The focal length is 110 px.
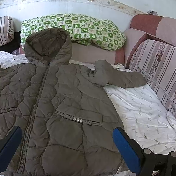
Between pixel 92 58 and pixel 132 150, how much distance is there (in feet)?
2.468

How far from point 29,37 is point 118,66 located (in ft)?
2.063

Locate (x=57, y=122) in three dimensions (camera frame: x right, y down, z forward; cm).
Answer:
(-8.0, 9.5, 27.8)

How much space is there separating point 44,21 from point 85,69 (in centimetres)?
44.3

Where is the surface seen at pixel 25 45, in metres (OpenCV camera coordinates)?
(-0.346, -0.254, 0.515)

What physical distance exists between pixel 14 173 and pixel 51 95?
0.286 meters

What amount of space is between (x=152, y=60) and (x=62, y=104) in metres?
0.638

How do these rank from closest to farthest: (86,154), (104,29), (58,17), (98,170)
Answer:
(98,170)
(86,154)
(58,17)
(104,29)

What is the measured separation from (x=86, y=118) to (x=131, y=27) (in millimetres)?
1041

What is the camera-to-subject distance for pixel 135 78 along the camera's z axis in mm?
647

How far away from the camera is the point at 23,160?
0.161 m

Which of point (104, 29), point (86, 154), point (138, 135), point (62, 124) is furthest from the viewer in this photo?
point (104, 29)

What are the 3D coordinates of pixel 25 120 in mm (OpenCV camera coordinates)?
(-168, 88, 254)

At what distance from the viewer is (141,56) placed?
2.393 feet

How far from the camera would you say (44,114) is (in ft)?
0.959

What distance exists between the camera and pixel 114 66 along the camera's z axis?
790 mm

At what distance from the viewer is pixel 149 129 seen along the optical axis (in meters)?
0.349

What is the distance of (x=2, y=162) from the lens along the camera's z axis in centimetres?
4.8

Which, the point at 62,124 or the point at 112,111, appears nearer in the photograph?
the point at 62,124

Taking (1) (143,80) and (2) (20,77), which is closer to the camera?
(2) (20,77)

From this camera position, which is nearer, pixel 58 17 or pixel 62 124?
pixel 62 124

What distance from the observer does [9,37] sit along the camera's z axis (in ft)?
1.976

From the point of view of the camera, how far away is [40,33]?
501 millimetres
